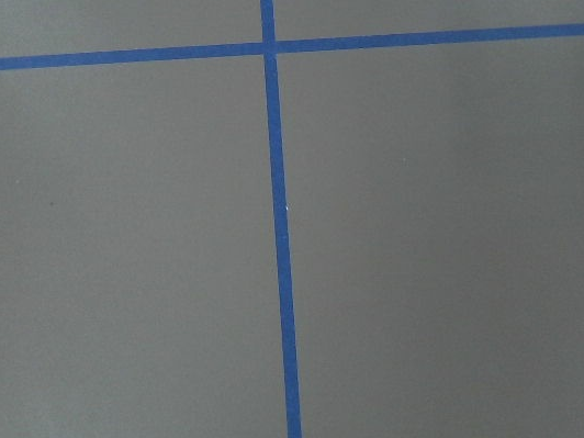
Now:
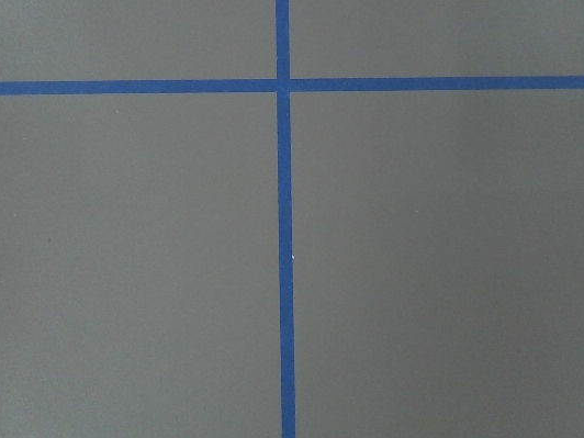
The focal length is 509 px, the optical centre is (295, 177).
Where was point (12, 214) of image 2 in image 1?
[14, 183]
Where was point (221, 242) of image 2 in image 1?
[216, 199]
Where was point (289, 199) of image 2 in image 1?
[280, 155]
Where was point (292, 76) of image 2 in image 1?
[277, 38]
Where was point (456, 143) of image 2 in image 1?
[438, 94]
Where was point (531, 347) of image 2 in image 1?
[525, 287]
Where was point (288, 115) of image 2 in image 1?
[275, 76]
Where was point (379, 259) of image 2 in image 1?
[370, 209]
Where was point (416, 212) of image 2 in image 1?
[404, 161]
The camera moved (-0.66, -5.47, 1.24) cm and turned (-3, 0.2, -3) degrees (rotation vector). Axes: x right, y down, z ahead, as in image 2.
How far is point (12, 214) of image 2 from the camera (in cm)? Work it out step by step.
In image 1: (14, 183)
Lens distortion: small
Corrected for the turn = (14, 183) rotated by (3, -0.2, 3) degrees = (12, 142)
Parallax in y = 142 - 214 = -72 px
Pixels from centre = 142 - 177 = -35 px
Depth = (focal length * move down - pixels from centre * move ahead) / parallax = (509 * (-5.47) - (-35) * 1.24) / (-72) = (-2784.23 - (-43.4)) / (-72) = -2740.83 / (-72) = 38.1 cm
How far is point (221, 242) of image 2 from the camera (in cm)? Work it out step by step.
In image 1: (216, 199)
Lens distortion: small
Corrected for the turn = (216, 199) rotated by (3, -0.2, 3) degrees = (214, 168)
Parallax in y = 168 - 242 = -74 px
Pixels from centre = 168 - 177 = -9 px
Depth = (focal length * move down - pixels from centre * move ahead) / parallax = (509 * (-5.47) - (-9) * 1.24) / (-74) = (-2784.23 - (-11.16)) / (-74) = -2773.07 / (-74) = 37.5 cm
